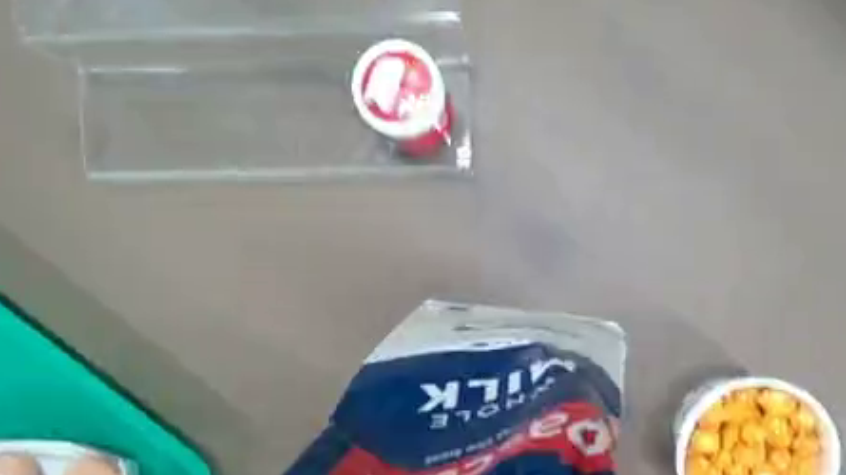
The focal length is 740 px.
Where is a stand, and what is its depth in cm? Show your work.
Pixel: (234, 38)
Endpoints: (19, 34), (464, 34)
Size in the image = 464 − 19 = 445 px
Actual size ≈ 34.0 cm
Depth = focal length × actual size ÷ size in the image = 740 × 34.0 ÷ 445 = 56.5 cm
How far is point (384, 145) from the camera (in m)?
0.563
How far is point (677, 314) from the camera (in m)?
0.577
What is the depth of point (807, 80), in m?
0.549
